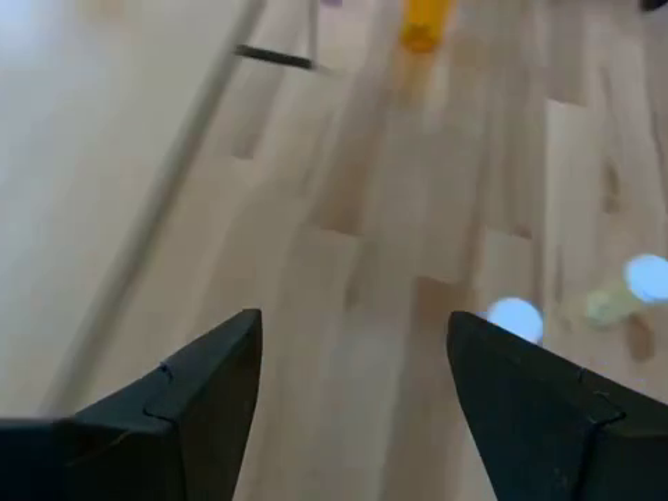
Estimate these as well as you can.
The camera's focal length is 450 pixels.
Operator: Would pixel 39,50 be more than 73 cm from the camera in this shot? Yes or no?
Robot: No
Operator: Of pixel 519,418 and pixel 394,281, which one is farther from the camera?
Robot: pixel 394,281
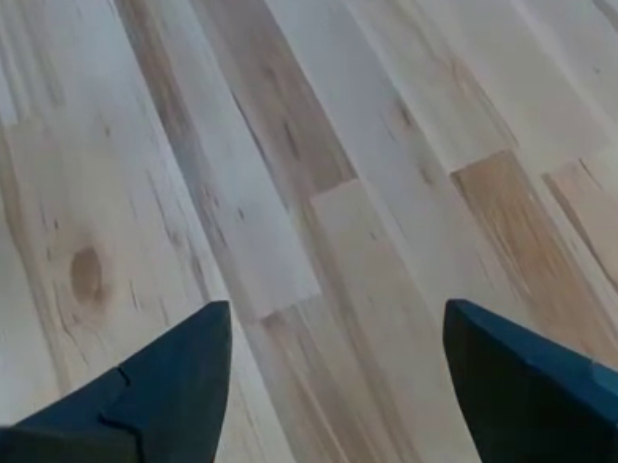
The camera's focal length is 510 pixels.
Operator: Would pixel 572,209 be more than 10 cm from the camera in this shot? Yes or no?
Robot: Yes
Operator: Of pixel 558,316 and pixel 331,43, which one is farther from the camera?
Robot: pixel 331,43
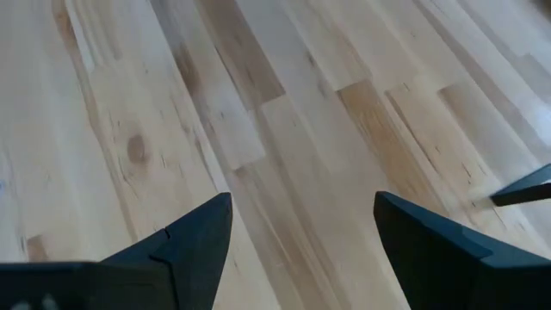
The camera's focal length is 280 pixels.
Operator: Would pixel 5,126 be more than 50 cm from the camera in this shot? Yes or no?
Robot: No
Operator: Of pixel 111,60 and pixel 249,293, which one is farther from the camera?
Robot: pixel 111,60
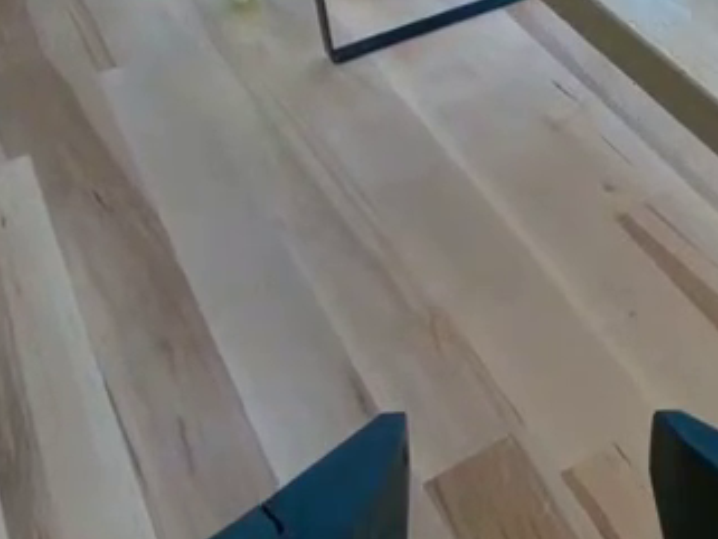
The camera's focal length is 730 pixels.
Operator: Would pixel 267,99 be more than 60 cm from the camera in this shot? Yes or no?
Robot: No
Operator: Of pixel 537,477 and pixel 121,101, which one is farther from the camera?
Robot: pixel 121,101
